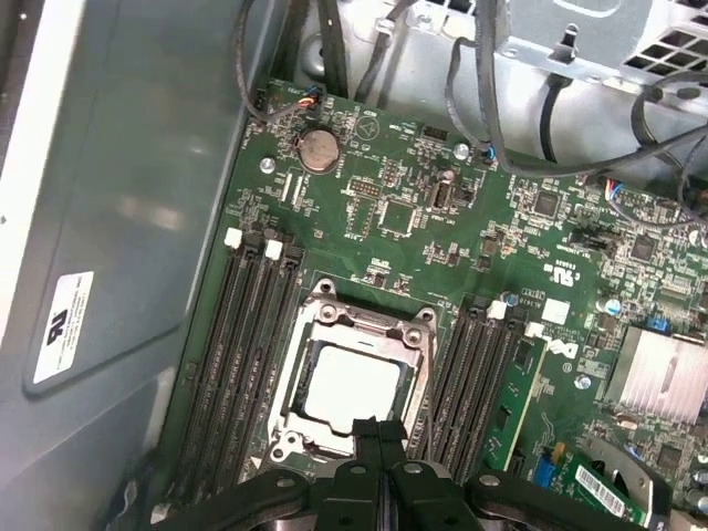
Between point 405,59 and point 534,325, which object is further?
point 405,59

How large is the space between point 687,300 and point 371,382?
0.181 metres

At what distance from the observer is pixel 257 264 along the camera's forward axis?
0.745ft

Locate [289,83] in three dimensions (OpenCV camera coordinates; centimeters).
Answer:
(-3.4, -9.8, 22.8)

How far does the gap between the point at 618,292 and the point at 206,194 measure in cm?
22.4

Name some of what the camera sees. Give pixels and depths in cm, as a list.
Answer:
- grey case wall (61, 322): 12.1 cm
- finned metal heatsink (665, 382): 23.1 cm
- green motherboard (420, 222): 23.4 cm
- round coin battery (319, 146): 22.4 cm

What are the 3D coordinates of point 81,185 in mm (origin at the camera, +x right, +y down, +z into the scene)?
(-71, -22, 112)

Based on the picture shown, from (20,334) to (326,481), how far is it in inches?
3.33

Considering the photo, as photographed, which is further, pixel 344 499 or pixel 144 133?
pixel 144 133

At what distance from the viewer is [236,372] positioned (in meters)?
0.235

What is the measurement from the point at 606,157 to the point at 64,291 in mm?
267

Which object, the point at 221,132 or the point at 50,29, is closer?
the point at 50,29

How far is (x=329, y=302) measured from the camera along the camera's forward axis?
0.753 feet

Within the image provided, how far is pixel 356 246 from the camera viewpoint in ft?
0.768

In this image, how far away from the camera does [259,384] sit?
23.6 cm

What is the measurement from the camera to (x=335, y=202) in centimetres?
23.2

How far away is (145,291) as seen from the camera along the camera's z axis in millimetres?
172

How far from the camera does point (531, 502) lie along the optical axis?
0.099 m
